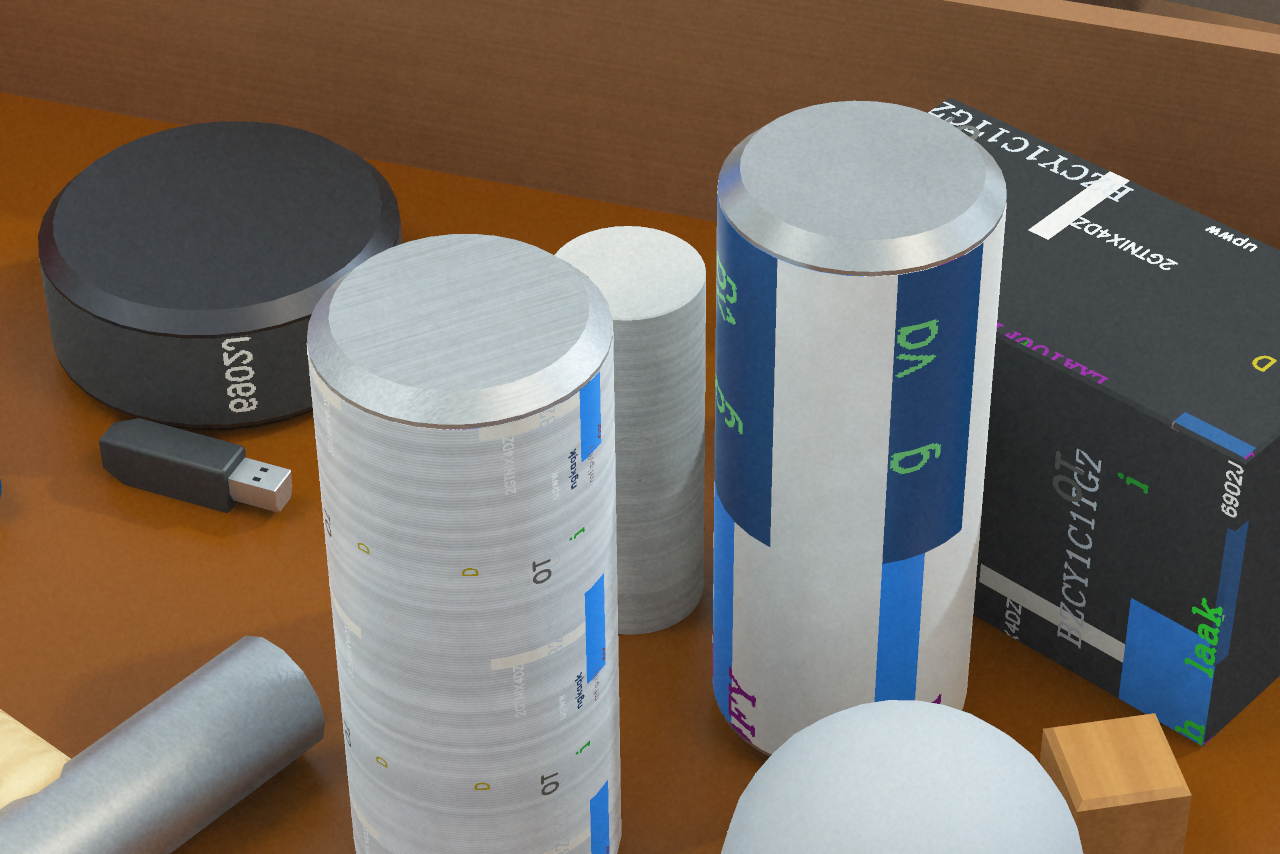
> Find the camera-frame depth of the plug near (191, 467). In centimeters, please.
69cm
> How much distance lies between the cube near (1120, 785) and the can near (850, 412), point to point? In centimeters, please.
9cm
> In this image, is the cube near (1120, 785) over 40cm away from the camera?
yes
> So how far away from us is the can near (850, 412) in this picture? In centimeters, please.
57cm
